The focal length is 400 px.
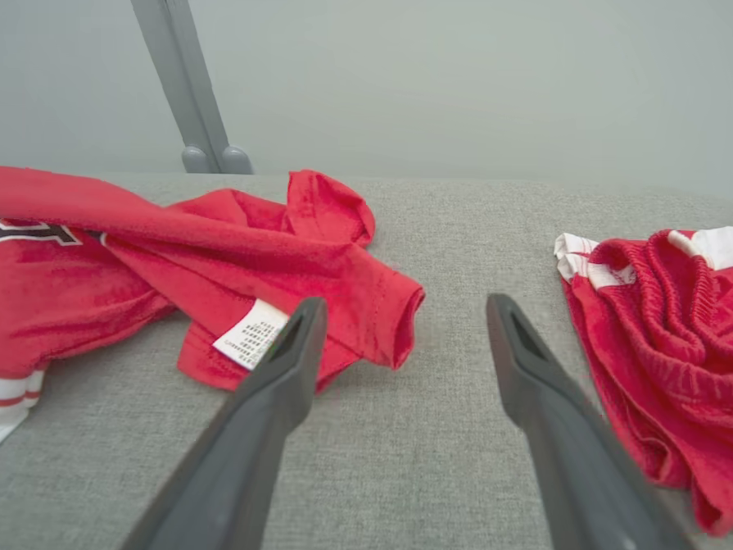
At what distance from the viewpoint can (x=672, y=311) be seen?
18.5cm

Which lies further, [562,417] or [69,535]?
[69,535]

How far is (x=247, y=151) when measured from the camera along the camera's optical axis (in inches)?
25.53

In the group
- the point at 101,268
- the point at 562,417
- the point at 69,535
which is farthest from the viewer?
the point at 101,268

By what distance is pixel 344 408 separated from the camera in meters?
0.185

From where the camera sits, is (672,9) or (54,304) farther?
(672,9)

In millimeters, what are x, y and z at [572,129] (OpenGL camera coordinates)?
(295, 210, -561)

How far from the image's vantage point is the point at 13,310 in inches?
7.07

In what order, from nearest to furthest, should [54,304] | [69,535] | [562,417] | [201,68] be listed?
1. [562,417]
2. [69,535]
3. [54,304]
4. [201,68]

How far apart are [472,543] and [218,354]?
131mm

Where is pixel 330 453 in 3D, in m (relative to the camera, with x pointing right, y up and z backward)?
(-0.015, -0.075, -0.171)

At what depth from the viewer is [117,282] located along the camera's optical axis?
0.695 feet

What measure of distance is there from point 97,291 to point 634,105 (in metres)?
0.643

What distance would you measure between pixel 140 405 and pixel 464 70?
523 millimetres

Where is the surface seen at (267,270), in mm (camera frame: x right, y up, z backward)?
(-49, 2, -203)

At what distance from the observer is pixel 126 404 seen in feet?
0.622

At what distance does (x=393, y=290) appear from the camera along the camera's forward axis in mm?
168

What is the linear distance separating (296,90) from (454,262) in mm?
428

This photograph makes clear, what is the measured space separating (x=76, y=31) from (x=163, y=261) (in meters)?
0.543

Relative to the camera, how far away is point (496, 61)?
510 mm

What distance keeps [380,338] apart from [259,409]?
3.64 inches

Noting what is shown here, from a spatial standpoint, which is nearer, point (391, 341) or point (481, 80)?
point (391, 341)

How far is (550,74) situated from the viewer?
1.682 feet
